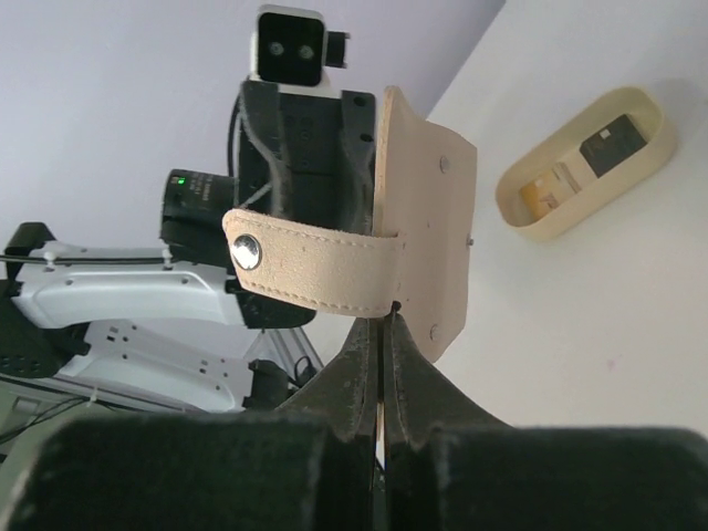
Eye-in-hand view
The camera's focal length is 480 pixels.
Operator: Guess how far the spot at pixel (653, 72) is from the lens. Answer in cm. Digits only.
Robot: 51
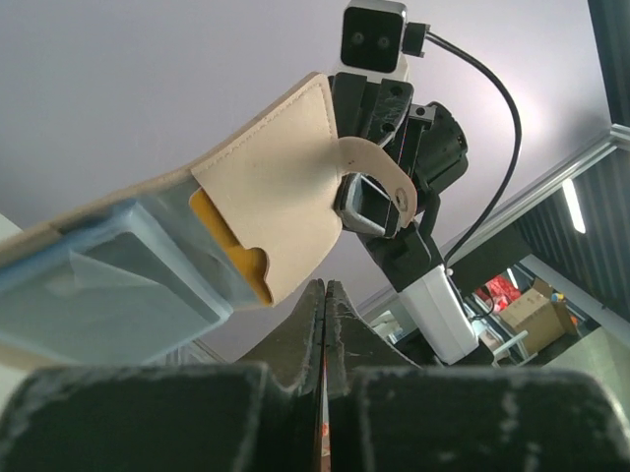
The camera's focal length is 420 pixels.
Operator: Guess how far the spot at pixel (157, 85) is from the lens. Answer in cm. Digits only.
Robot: 60
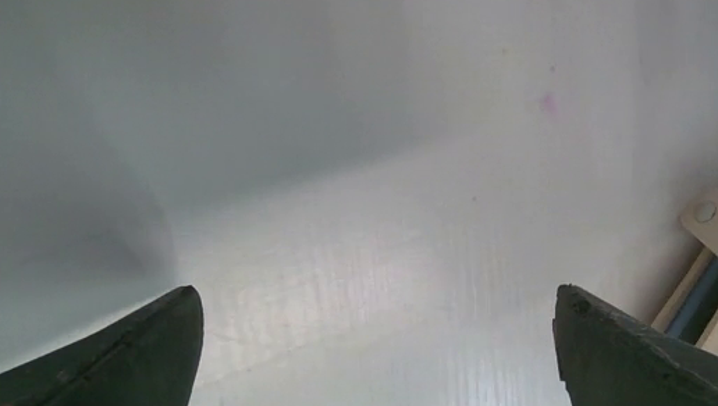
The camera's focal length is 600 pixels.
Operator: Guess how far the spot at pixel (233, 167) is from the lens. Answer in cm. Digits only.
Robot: 16
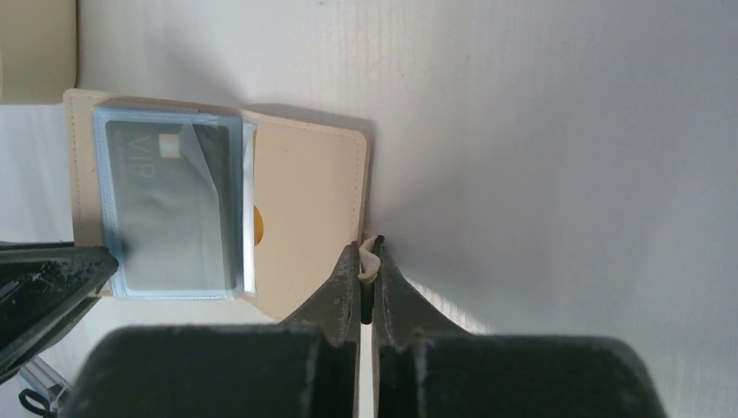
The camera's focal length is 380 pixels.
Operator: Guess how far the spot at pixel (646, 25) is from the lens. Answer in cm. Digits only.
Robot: 9
